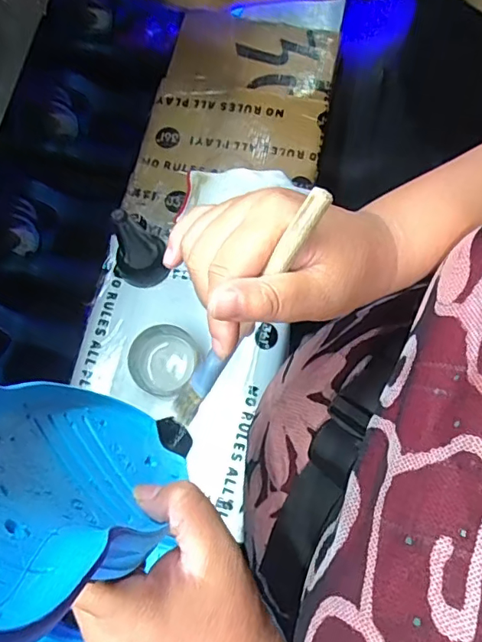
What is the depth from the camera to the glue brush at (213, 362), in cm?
26.3
